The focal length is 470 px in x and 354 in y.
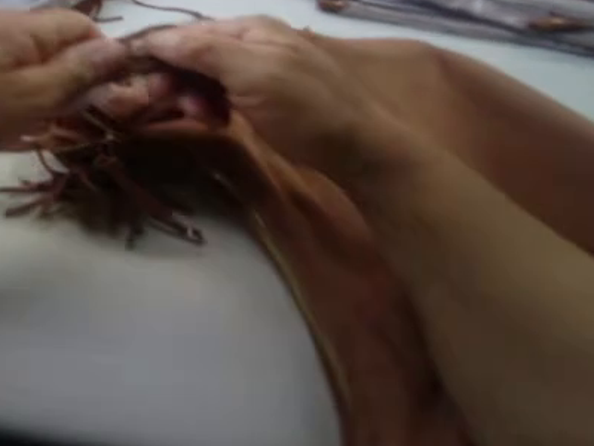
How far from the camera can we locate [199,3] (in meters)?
0.423

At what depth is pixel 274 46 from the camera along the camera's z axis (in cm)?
17.8

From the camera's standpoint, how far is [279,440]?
265 millimetres

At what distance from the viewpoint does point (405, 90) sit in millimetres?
317

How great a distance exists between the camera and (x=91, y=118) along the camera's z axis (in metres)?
0.247

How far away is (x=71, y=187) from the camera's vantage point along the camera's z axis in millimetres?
265

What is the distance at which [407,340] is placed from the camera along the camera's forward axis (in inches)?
10.60

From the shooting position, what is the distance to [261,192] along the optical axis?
0.944 feet

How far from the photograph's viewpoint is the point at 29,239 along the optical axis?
0.245 metres
